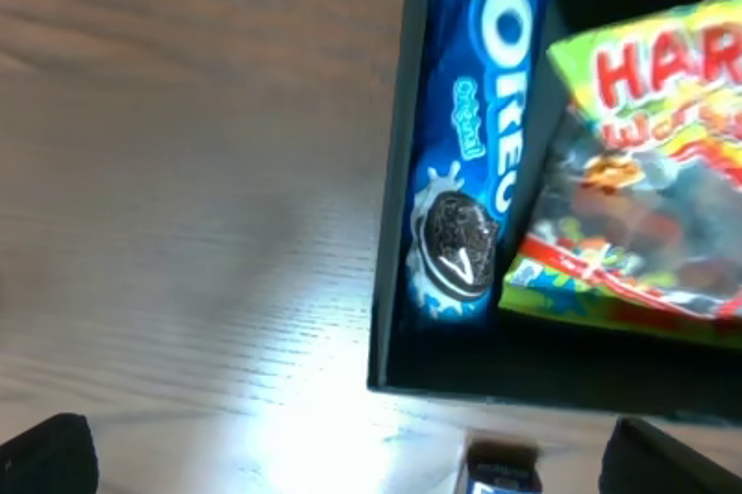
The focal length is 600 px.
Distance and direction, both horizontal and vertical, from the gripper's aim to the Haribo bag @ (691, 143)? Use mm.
right 139 and up 1
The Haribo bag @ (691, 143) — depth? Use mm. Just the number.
238
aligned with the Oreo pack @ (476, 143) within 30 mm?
no
